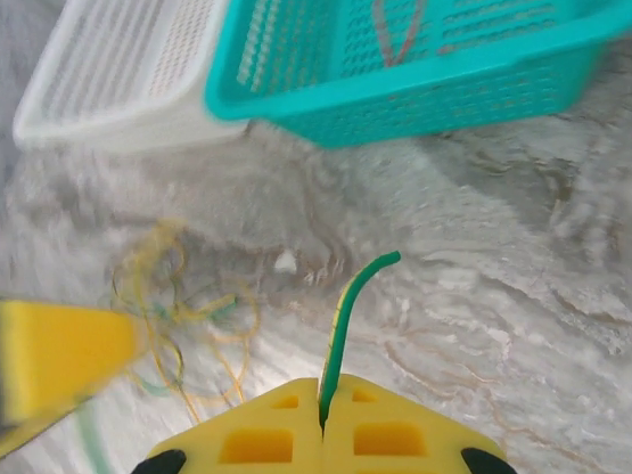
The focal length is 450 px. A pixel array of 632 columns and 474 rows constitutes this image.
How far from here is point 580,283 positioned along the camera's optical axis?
24.7 centimetres

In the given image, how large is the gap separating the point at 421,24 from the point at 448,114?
0.423 ft

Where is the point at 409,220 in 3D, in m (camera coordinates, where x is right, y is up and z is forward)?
(0.066, 0.012, 0.313)

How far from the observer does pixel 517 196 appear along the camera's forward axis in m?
0.282

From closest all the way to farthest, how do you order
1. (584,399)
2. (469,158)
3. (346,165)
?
(584,399) → (469,158) → (346,165)

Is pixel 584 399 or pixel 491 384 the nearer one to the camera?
pixel 584 399

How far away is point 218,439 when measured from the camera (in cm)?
6.8

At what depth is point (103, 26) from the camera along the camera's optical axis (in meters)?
0.523

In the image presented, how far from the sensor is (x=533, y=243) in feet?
0.876

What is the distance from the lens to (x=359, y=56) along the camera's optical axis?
0.391 metres

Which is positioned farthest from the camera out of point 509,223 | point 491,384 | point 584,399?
point 509,223

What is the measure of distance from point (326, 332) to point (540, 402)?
0.138 meters

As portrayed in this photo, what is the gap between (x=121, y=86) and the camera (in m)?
0.533

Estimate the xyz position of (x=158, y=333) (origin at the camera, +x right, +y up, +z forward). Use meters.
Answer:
(-0.138, -0.084, 0.390)

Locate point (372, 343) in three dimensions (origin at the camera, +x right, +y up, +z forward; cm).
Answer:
(3.7, -7.0, 29.3)

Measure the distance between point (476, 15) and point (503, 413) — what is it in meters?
0.292

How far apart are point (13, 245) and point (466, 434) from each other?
2.164ft

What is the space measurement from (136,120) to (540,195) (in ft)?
0.987

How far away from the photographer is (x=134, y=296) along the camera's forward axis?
0.423m

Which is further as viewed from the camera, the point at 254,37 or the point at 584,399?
the point at 254,37

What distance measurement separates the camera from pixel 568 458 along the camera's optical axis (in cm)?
22.1

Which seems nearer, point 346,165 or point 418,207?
point 418,207

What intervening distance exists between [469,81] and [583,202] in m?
0.100
